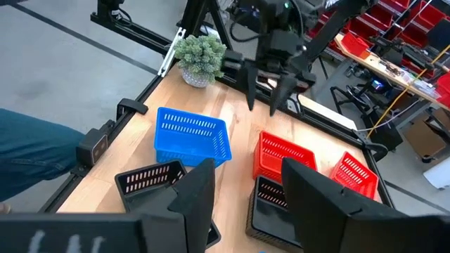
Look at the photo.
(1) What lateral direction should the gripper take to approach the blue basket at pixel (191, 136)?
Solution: Left
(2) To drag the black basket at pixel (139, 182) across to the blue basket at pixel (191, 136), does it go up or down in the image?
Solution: Up
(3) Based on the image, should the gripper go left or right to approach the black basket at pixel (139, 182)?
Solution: Left
